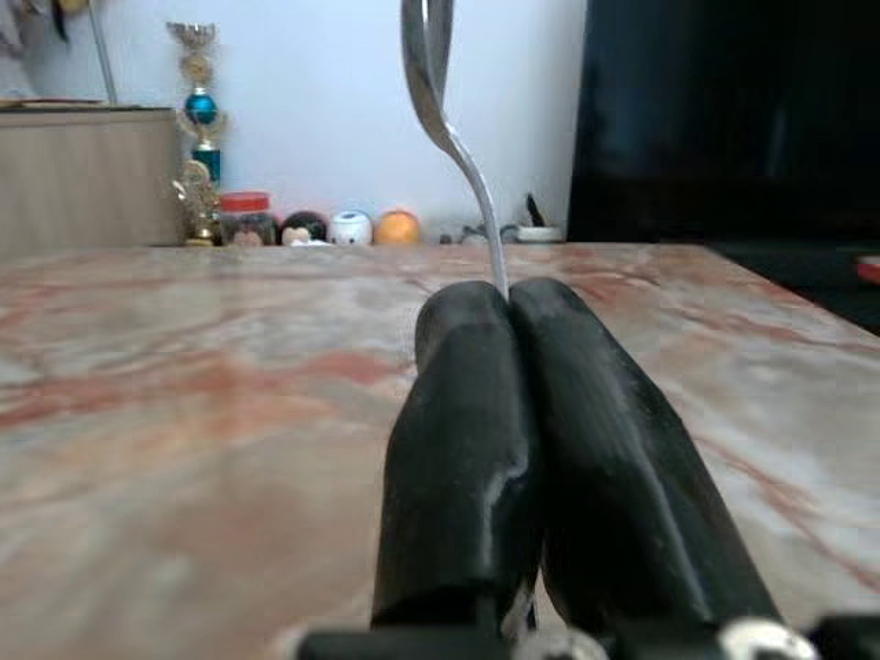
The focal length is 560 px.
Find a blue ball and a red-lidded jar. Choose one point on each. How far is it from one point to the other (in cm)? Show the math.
Blue ball: pixel (200, 106), depth ≈ 116.0 cm
Red-lidded jar: pixel (245, 216), depth ≈ 108.7 cm
Offset across the image ≈ 27.6 cm
Depth offset = 116.0 − 108.7 = 7.3 cm
Total distance = √(offset across the image² + depth offset²) = √(27.6² + 7.3²) = 28.5 cm
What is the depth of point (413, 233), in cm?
121.8
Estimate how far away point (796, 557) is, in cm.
22.0
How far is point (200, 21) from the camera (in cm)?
112.3
